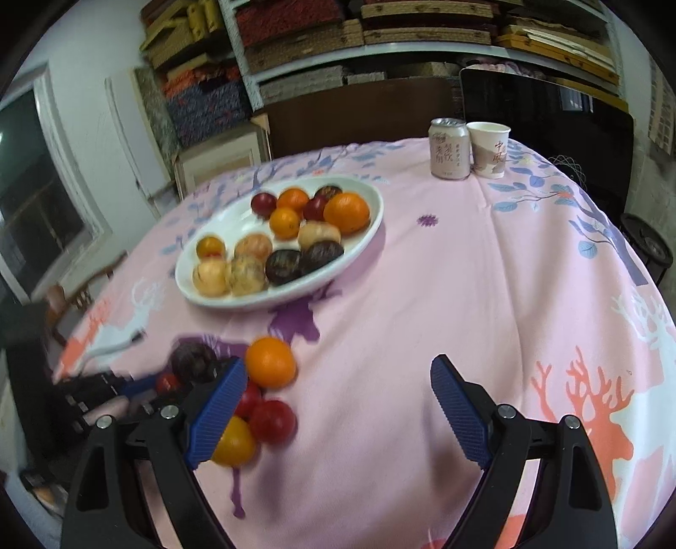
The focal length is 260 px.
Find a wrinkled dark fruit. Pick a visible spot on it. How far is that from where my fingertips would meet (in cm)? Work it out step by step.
Where the fingertips would meet: at (342, 360), depth ≈ 12.9 cm
Wrinkled dark fruit: at (320, 254), depth ≈ 20.5 cm
Ahead = object depth − fingertip depth = 20.5 − 12.9 = 7.6 cm
Right of the fingertips ≈ -1.6 cm
Down from the fingertips ≈ -6.4 cm
Straight-line distance = √(ahead² + right² + down²) = √(7.6² + (-1.6)² + (-6.4)²) = 10.1 cm
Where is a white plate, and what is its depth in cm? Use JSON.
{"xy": [235, 221], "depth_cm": 35.6}
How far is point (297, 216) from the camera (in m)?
0.290
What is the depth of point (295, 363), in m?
0.179
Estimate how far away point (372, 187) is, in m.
0.291
